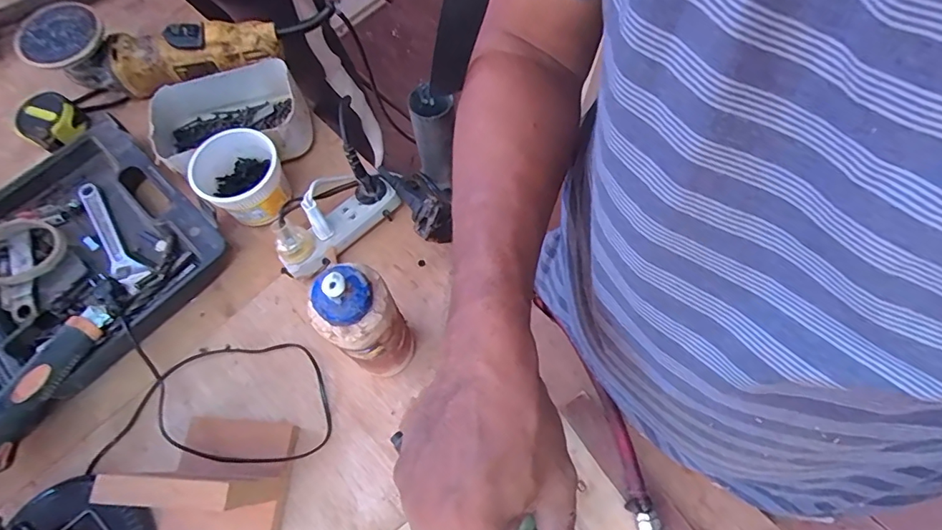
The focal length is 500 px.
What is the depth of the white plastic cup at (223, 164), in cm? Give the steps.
Edge pixels: (200, 145), (286, 202)
Actual span across the view: about 11.8 cm
Apparent span = sqrt((286 - 200)^2 + (202 - 145)^2) = 103 px
Depth = focal length * actual span / apparent span = 500 * 11.8 / 103 = 57.3 cm
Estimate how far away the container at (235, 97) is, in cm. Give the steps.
Edge pixels: (151, 144), (307, 103)
Actual span across the view: about 20.2 cm
Apparent span = sqrt((307 - 151)^2 + (144 - 103)^2) = 161 px
Depth = focal length * actual span / apparent span = 500 * 20.2 / 161 = 62.7 cm
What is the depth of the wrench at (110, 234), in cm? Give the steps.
Edge pixels: (77, 191), (139, 287)
Actual span across the view: about 13.5 cm
Apparent span = sqrt((139 - 77)^2 + (287 - 191)^2) = 114 px
Depth = focal length * actual span / apparent span = 500 * 13.5 / 114 = 59.2 cm
